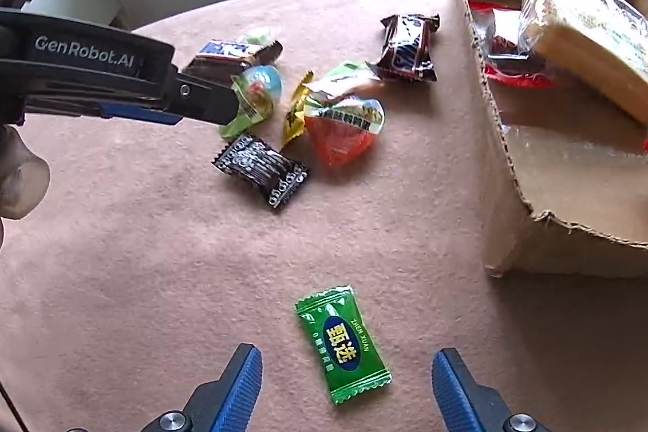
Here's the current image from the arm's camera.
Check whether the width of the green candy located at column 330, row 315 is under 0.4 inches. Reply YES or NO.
NO
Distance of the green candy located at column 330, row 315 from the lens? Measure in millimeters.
roughly 146 millimeters
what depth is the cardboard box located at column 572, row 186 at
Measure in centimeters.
roughly 15 centimeters
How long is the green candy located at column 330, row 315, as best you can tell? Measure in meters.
roughly 0.05 meters
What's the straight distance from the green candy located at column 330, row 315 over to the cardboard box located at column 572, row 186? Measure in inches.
roughly 5 inches
